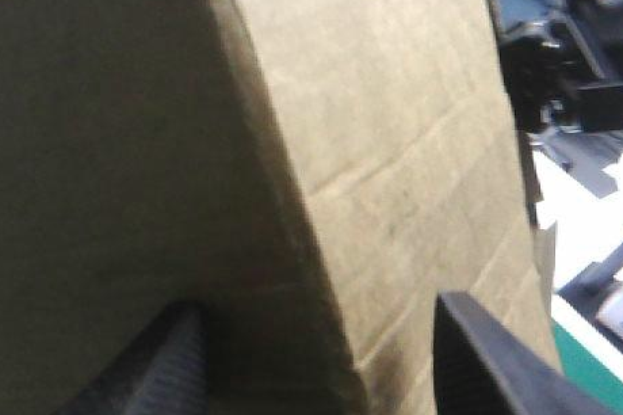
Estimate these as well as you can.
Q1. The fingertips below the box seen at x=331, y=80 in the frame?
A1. Yes.

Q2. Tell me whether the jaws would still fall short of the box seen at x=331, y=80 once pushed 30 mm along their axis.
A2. No.

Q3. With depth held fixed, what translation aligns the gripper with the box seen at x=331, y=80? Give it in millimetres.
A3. 2 mm to the right; 44 mm up.

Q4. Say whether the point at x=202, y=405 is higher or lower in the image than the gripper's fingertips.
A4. Lower.

